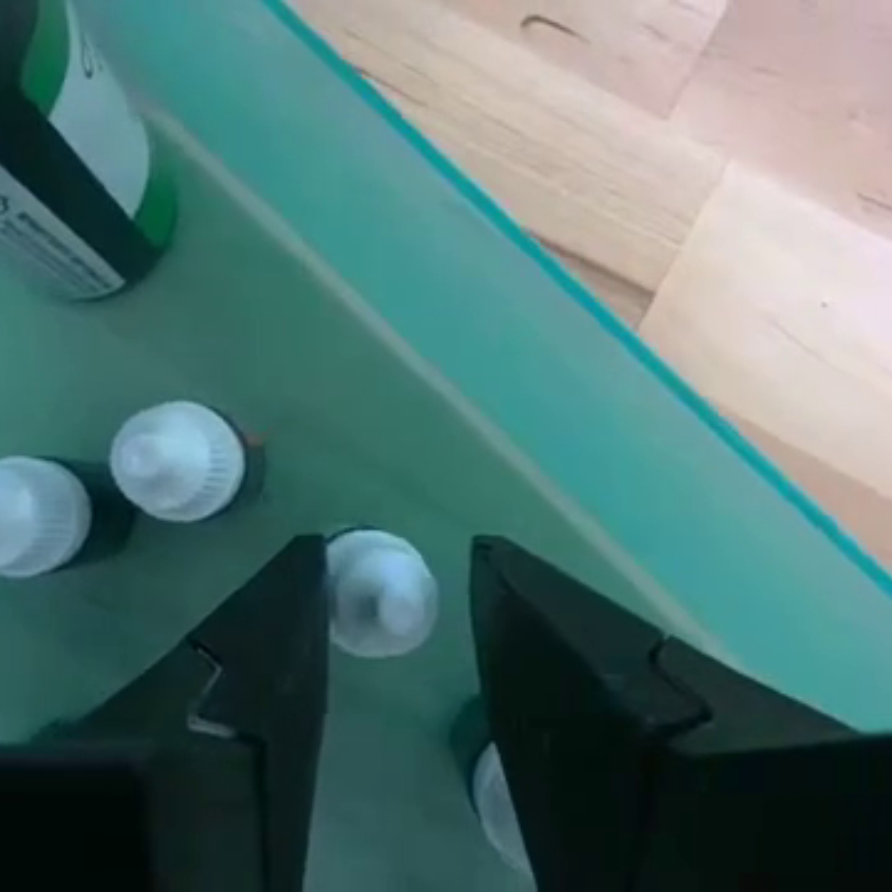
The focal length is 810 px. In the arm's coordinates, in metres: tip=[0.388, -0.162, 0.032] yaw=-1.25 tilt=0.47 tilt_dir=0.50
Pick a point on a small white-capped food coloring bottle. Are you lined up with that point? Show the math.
Small white-capped food coloring bottle: pixel (380, 590)
Where the gripper would land: (417, 581)
Offset right in the image ≈ -0.004 m
Offset up in the image ≈ -0.001 m
Image right, in the arm's axes = (cos(yaw), sin(yaw)) = (cos(-1.25), sin(-1.25)) = (0.315, -0.949)
Image up, in the arm's axes = (-sin(yaw), cos(yaw)) = (0.949, 0.315)
Move = offset right · image right + offset up · image up = -0.004 · (0.315, -0.949) + (-0.001) · (0.949, 0.315) = (-0.002, 0.003) m
Goal = tip + move = (0.388, -0.162) + (-0.002, 0.003) = (0.386, -0.159) m
Length of the move = √((-0.002)² + 0.003²) = 0.004 m
Lined up (within 0.02 m)? 0.004 < 0.02, so yes
